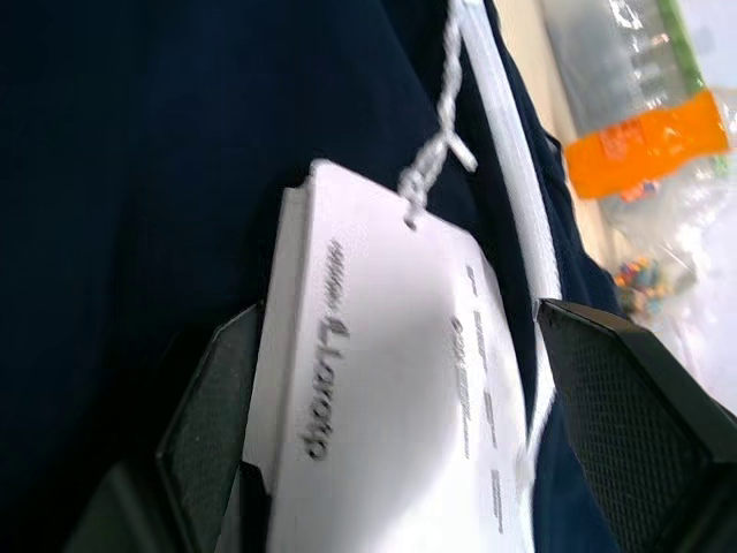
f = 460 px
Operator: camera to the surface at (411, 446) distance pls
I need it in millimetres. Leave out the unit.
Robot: 92
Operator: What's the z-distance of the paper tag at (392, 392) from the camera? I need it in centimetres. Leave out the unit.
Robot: 9.2
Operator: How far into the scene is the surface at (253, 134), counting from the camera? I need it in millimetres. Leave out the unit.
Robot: 101
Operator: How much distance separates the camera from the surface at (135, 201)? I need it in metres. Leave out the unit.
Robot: 0.081
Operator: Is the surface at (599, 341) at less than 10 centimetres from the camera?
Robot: Yes
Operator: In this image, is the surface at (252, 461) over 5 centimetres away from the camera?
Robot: Yes
